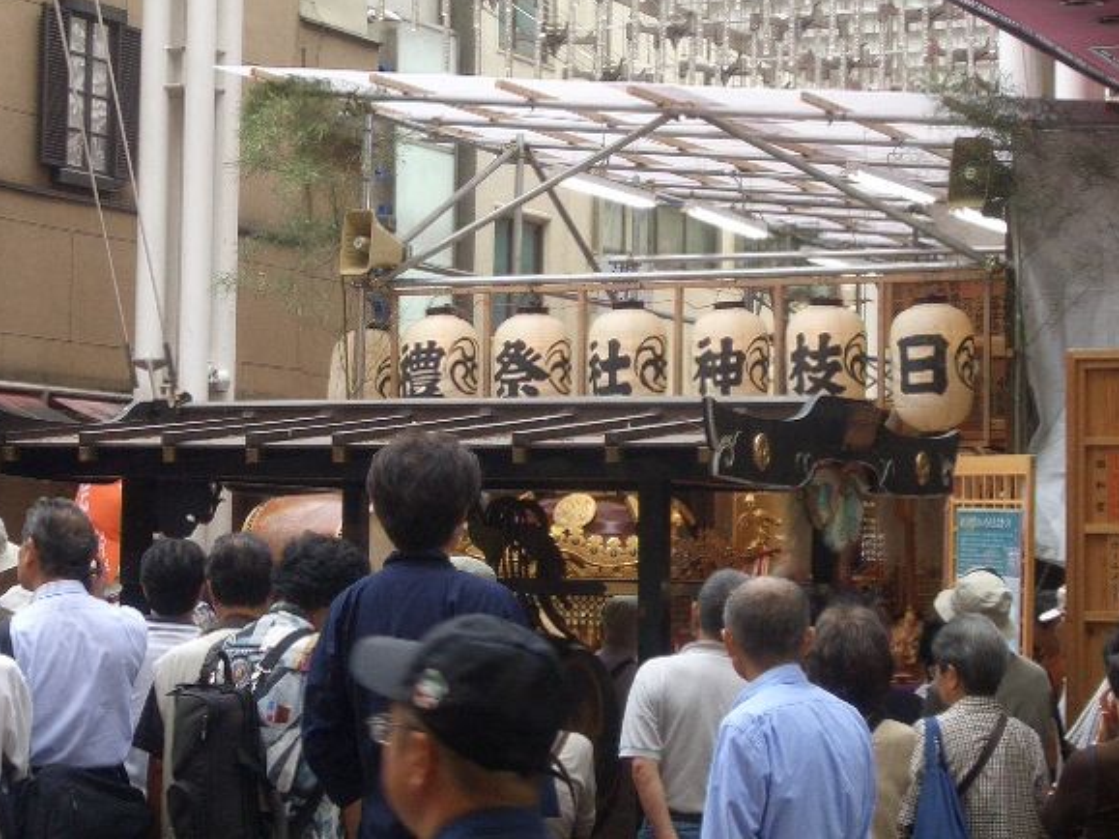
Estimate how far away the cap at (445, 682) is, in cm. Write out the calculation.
Endpoints: (353, 678), (562, 678)
Physical span ≈ 24.6 cm
Span in the image = 562 − 353 = 209 px
Focal length ≈ 3190 px
Depth = focal length × physical span / span in the image = 3190 × 24.6 / 209 = 375.5 cm
